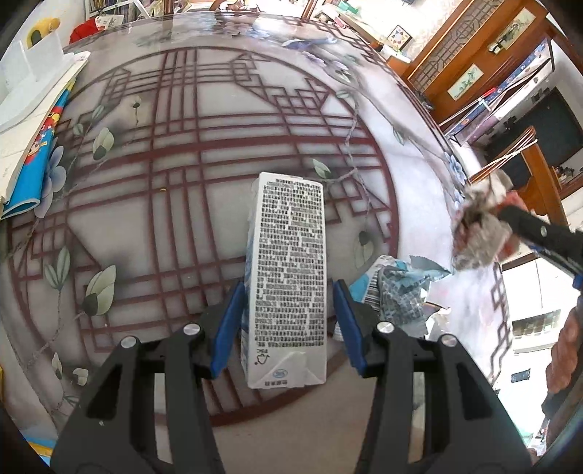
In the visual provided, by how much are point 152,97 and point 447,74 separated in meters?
2.588

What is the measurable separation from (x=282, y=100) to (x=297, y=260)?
0.654ft

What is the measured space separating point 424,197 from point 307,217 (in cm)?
20.4

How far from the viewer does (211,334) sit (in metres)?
0.072

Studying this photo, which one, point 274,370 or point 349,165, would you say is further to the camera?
point 349,165

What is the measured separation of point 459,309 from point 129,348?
30.3cm

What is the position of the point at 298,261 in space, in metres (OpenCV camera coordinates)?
(0.004, 0.015, 0.105)

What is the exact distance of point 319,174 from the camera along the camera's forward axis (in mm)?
199

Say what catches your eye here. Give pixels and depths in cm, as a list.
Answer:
- blue crumpled wrapper (397, 288): 13.5 cm
- crumpled paper wad (477, 233): 10.7 cm
- white carton (288, 277): 10.1 cm
- patterned table (182, 146): 16.9 cm

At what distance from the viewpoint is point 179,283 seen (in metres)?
0.134

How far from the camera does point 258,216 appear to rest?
10.9 cm

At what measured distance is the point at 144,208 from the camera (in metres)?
0.142

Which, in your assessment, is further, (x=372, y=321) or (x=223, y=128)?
(x=223, y=128)

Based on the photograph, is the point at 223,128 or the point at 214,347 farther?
the point at 223,128

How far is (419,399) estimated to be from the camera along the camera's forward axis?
0.456 feet

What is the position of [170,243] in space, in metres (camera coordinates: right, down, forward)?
(-0.083, 0.010, 0.140)

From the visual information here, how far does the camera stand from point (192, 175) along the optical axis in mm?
162

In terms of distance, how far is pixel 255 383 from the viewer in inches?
3.13
